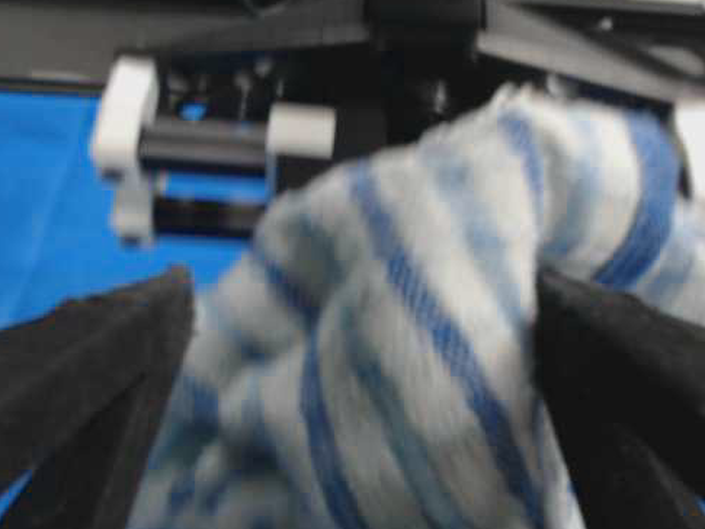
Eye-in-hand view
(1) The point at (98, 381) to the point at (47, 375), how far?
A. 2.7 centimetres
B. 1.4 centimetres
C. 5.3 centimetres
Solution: B.
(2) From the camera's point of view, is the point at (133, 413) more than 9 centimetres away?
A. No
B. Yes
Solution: B.
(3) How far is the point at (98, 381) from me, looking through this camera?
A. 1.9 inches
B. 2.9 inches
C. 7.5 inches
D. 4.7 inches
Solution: D.
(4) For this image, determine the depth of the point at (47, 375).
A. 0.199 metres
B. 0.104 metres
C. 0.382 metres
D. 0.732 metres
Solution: B.
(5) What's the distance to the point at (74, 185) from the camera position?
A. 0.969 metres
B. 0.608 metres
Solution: B.
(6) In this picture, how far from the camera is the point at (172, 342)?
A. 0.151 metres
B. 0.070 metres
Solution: A.
